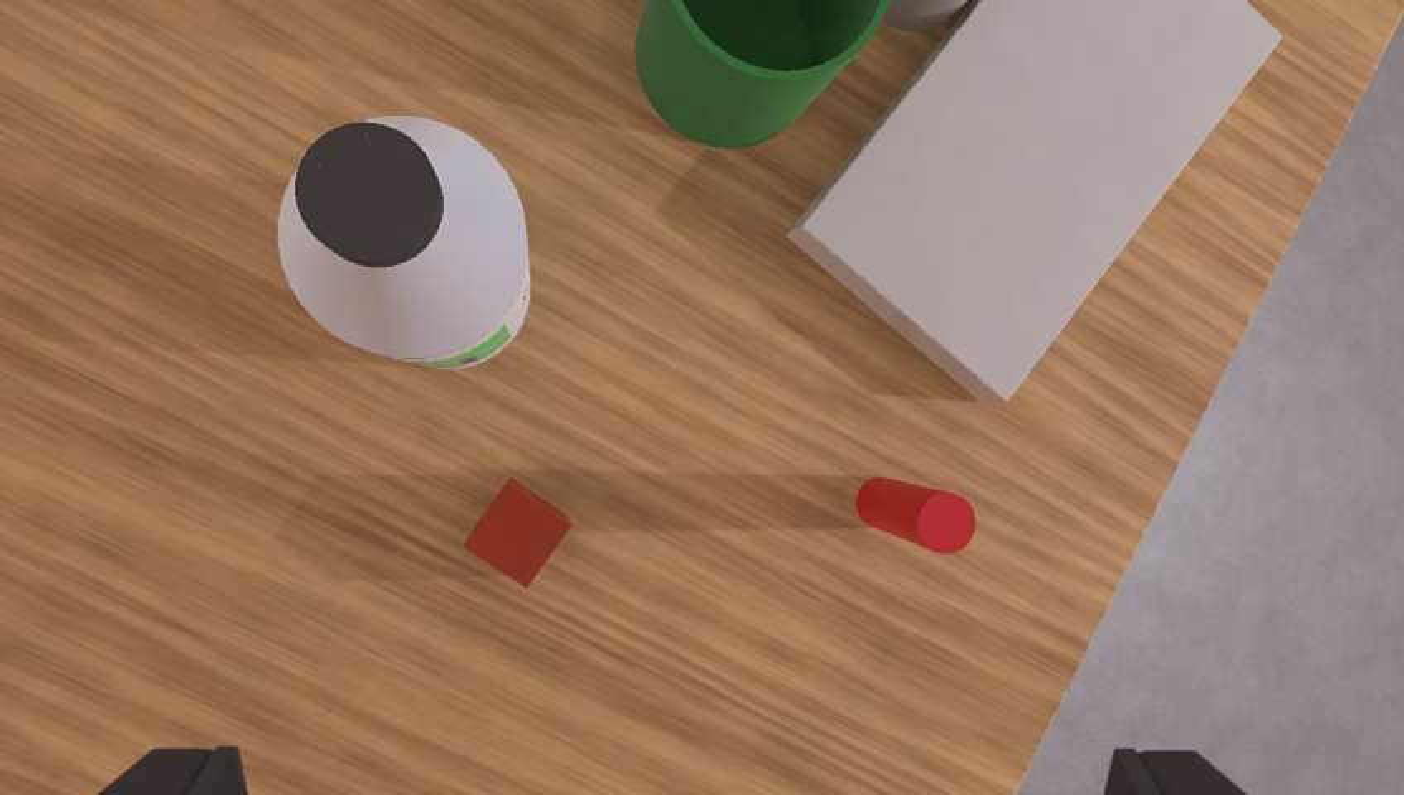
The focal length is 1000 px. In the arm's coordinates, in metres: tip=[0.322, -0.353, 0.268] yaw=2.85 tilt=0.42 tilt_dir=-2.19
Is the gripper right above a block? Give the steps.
Block: pixel (519, 532)
Where the gripper would land: (571, 488)
Offset right in the picture ≈ -0.022 m
Offset up in the picture ≈ -0.015 m
Picture right, in the arm's axes = (cos(yaw), sin(yaw)) = (cos(2.85), sin(2.85)) = (-0.958, 0.287)
Picture up, in the arm's axes = (-sin(yaw), cos(yaw)) = (-0.287, -0.958)
Move = offset right × picture right + offset up × picture up = -0.022 × (-0.958, 0.287) + (-0.015) × (-0.287, -0.958) = (0.025, 0.008) m
New position = tip + move = (0.322, -0.353) + (0.025, 0.008) = (0.347, -0.345) m
Distance to move = √(0.025² + 0.008²) = 0.026 m
Lined up (within 0.02 m)? 0.026 ≥ 0.02, so no
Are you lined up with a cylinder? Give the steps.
Cylinder: pixel (918, 514)
Where the gripper would land: (571, 488)
Offset right in the picture ≈ 0.127 m
Offset up in the picture ≈ -0.004 m
Picture right, in the arm's axes = (cos(yaw), sin(yaw)) = (cos(2.85), sin(2.85)) = (-0.958, 0.287)
Picture up, in the arm's axes = (-sin(yaw), cos(yaw)) = (-0.287, -0.958)
Move = offset right × picture right + offset up × picture up = 0.127 × (-0.958, 0.287) + (-0.004) × (-0.287, -0.958) = (-0.121, 0.040) m
New position = tip + move = (0.322, -0.353) + (-0.121, 0.040) = (0.201, -0.313) m
Distance to move = √((-0.121)² + 0.040²) = 0.127 m
Lined up (within 0.02 m)? 0.127 ≥ 0.02, so no
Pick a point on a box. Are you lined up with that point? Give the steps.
Box: pixel (1025, 169)
Where the gripper would land: (571, 488)
Offset right in the picture ≈ 0.193 m
Offset up in the picture ≈ 0.139 m
Picture right, in the arm's axes = (cos(yaw), sin(yaw)) = (cos(2.85), sin(2.85)) = (-0.958, 0.287)
Picture up, in the arm's axes = (-sin(yaw), cos(yaw)) = (-0.287, -0.958)
Move = offset right × picture right + offset up × picture up = 0.193 × (-0.958, 0.287) + 0.139 × (-0.287, -0.958) = (-0.225, -0.078) m
New position = tip + move = (0.322, -0.353) + (-0.225, -0.078) = (0.097, -0.431) m
Distance to move = √((-0.225)² + (-0.078)²) = 0.238 m
Lined up (within 0.02 m)? 0.238 ≥ 0.02, so no
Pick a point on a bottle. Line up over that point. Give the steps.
Bottle: pixel (393, 221)
Where the gripper would land: (571, 488)
Offset right in the picture ≈ -0.046 m
Offset up in the picture ≈ 0.077 m
Picture right, in the arm's axes = (cos(yaw), sin(yaw)) = (cos(2.85), sin(2.85)) = (-0.958, 0.287)
Picture up, in the arm's axes = (-sin(yaw), cos(yaw)) = (-0.287, -0.958)
Move = offset right × picture right + offset up × picture up = -0.046 × (-0.958, 0.287) + 0.077 × (-0.287, -0.958) = (0.022, -0.087) m
New position = tip + move = (0.322, -0.353) + (0.022, -0.087) = (0.344, -0.440) m
Distance to move = √(0.022² + (-0.087)²) = 0.090 m
Already lined up (within 0.02 m)? 0.090 ≥ 0.02, so no
